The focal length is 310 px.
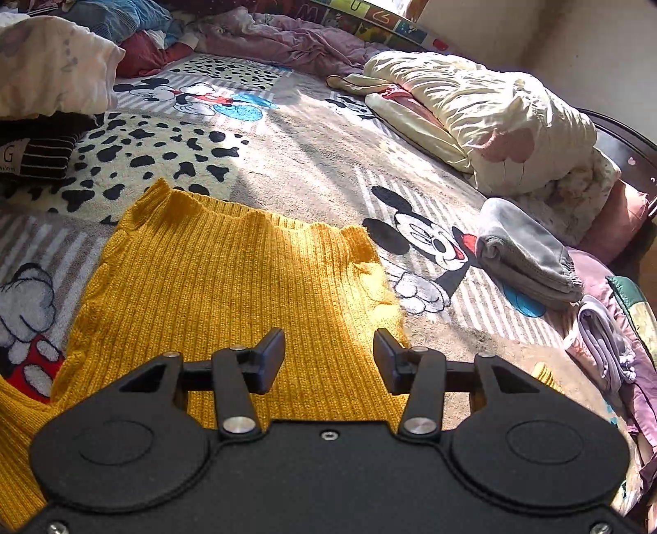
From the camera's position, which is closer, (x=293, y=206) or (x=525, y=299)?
(x=293, y=206)

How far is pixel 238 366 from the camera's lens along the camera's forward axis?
0.091m

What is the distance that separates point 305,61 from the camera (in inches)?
37.70

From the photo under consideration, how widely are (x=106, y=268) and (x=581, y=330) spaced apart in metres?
0.626

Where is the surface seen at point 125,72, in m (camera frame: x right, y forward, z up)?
(-0.485, 0.492, 0.454)

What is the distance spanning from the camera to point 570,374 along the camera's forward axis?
33.6 centimetres

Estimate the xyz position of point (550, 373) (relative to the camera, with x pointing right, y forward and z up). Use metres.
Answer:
(0.292, 0.310, -0.144)

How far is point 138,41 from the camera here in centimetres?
49.4

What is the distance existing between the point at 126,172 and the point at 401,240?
1.149 feet

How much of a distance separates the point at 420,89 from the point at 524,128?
12.92 inches

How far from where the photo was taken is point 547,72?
1095 millimetres

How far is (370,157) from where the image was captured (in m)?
0.539

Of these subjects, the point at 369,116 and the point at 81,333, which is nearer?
the point at 81,333

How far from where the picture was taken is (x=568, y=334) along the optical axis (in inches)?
15.50

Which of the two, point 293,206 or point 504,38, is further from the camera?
point 504,38

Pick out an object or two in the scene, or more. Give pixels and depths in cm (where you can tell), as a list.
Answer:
- Mickey Mouse blanket [312, 160]: 45.5 cm
- folded grey garment [526, 255]: 42.1 cm
- yellow ribbed knit sweater [230, 288]: 23.0 cm
- white pillow [53, 78]
- cream duvet [485, 119]: 63.7 cm

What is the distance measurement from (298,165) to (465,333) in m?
0.319

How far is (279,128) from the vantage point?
0.502m
